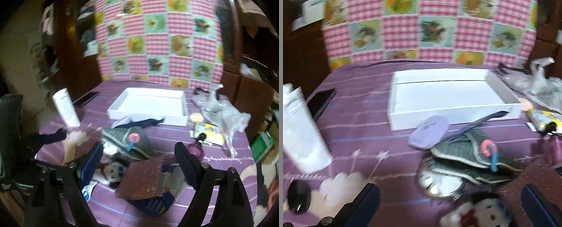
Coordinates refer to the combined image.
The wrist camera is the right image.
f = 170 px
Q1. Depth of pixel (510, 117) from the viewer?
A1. ~32.4 cm.

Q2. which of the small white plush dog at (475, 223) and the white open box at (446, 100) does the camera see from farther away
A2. The white open box.

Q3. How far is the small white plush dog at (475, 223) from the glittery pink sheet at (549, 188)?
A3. ~9.5 cm.

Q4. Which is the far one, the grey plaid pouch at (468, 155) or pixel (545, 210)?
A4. The grey plaid pouch at (468, 155).

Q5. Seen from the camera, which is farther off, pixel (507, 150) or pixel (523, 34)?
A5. Pixel (523, 34).

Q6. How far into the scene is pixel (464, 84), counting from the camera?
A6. ~46.1 cm.

